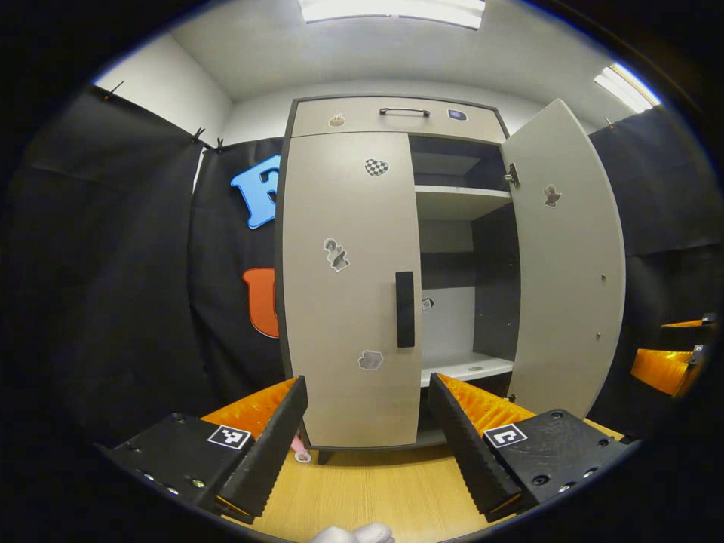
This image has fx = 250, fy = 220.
> dist point column 201, row 374 to point column 458, row 127, in centimeters? Roughly is fine.
approximately 122 cm
> Do you think point column 230, row 319 or point column 519, row 216 is closer to the camera?
point column 519, row 216
> Please report the distance between the lens and point column 252, row 360. I need it in centimeters. Roughly is fine.
approximately 81 cm
> Is point column 458, row 127 farther from the camera than point column 201, row 374, or is it the other way around?
point column 201, row 374
> How far is point column 536, row 270 to point column 519, row 216, in centimeters? Roughly is fine.
approximately 14 cm
> What's the distance to point column 341, row 364 from the camera position, in centimeters? Roughly is fine.
approximately 42 cm
